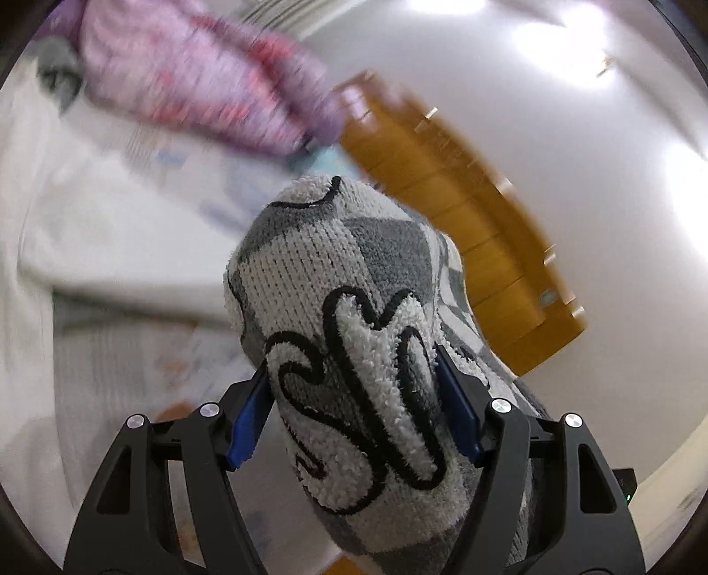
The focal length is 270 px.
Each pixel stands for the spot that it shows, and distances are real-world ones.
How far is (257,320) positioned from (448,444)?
89mm

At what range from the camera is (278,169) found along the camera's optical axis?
718mm

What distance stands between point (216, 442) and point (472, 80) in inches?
64.93

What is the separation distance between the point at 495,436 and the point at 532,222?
1.028 m

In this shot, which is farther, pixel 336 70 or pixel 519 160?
pixel 336 70

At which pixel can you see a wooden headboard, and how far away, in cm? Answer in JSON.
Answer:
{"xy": [465, 230], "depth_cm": 89.3}

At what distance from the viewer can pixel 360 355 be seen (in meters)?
0.087

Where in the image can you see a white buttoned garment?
[89, 230]

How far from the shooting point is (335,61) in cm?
157.2

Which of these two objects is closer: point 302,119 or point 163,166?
point 163,166

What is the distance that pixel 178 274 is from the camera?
25.0cm

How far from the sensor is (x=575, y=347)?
0.750m

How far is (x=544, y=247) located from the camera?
2.626ft

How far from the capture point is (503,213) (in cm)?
86.8

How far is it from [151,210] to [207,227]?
0.099 meters

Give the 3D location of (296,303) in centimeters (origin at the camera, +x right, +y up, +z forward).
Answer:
(-2.1, -0.6, 9.6)

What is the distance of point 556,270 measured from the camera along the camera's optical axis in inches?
30.35

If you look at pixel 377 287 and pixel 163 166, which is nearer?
pixel 377 287

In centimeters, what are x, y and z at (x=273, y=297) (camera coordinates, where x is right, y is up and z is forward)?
(-3.1, -0.4, 10.0)
